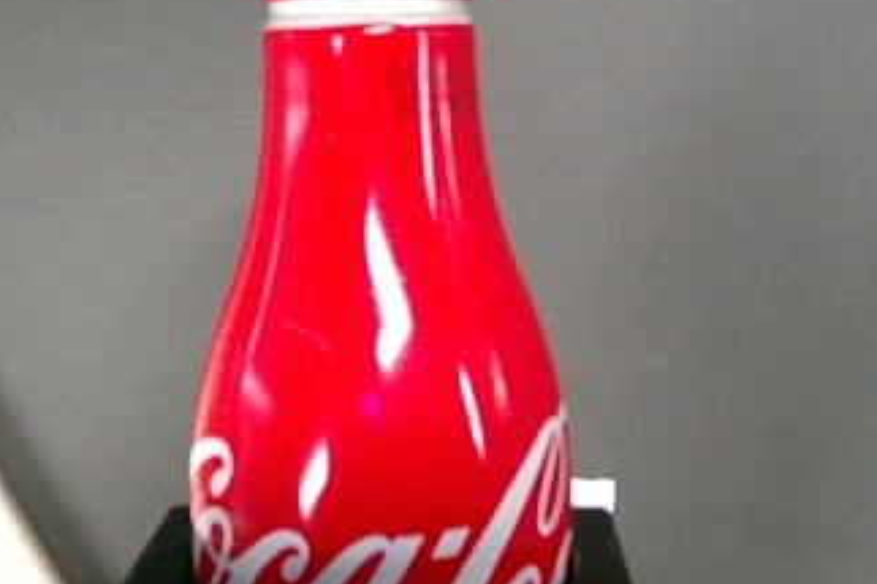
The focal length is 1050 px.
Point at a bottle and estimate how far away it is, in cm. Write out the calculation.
Location: (378, 468)
Opposite edges: (213, 347), (547, 347)
Span in pixels = 547 - 213 = 334 px
True span ≈ 4.0 cm
Distance = focal length * true span / span in pixels = 1050 * 4.0 / 334 = 12.6 cm
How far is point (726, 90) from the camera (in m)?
0.28
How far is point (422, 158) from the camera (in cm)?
12.0
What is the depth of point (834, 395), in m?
0.28
